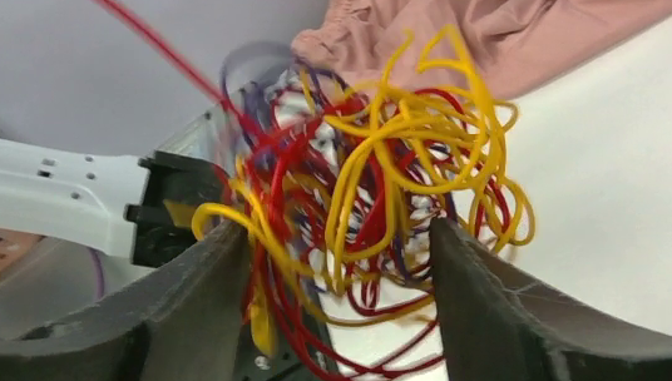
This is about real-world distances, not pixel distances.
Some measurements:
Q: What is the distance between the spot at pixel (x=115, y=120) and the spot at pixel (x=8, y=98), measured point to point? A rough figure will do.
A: 125mm.
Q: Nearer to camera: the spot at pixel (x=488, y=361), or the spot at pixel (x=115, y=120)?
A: The spot at pixel (x=488, y=361).
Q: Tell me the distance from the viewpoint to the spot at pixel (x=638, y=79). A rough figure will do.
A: 409mm.
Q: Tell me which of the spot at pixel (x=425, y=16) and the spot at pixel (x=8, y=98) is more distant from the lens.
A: The spot at pixel (x=8, y=98).
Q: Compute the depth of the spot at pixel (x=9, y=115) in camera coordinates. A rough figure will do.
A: 669mm.
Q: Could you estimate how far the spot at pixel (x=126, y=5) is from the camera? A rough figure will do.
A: 615mm.
